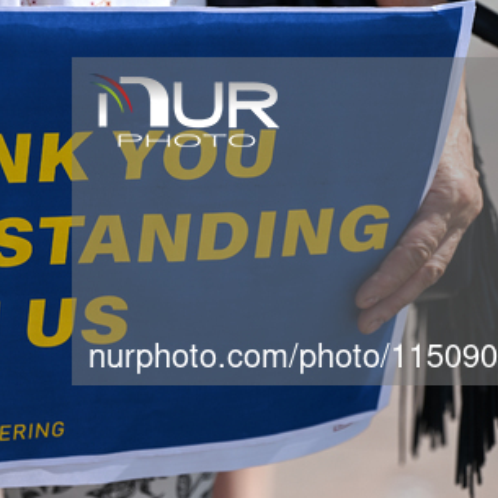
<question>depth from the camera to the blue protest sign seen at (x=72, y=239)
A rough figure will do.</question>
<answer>0.76 metres</answer>
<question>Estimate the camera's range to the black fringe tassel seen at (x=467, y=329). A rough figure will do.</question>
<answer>0.95 metres</answer>
